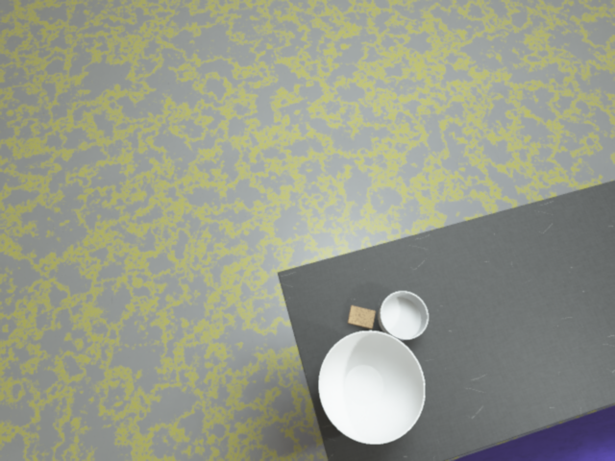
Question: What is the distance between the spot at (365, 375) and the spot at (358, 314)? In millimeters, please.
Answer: around 150 millimetres

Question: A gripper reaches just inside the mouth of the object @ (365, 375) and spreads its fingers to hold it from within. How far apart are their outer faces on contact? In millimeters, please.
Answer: around 231 millimetres

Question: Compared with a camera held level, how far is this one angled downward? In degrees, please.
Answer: around 70 deg

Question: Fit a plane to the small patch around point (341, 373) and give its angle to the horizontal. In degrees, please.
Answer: around 36 deg

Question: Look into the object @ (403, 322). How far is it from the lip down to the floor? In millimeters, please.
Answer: around 51 millimetres

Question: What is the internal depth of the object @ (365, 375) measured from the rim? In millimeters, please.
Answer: around 122 millimetres

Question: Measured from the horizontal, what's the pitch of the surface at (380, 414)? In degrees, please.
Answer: around 40 deg

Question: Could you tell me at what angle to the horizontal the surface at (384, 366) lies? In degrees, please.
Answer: around 37 deg

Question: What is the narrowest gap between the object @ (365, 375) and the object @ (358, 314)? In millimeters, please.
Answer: around 54 millimetres

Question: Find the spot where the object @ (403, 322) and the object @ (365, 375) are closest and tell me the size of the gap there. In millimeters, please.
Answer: around 27 millimetres

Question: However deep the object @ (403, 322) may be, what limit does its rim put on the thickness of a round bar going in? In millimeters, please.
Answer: around 115 millimetres

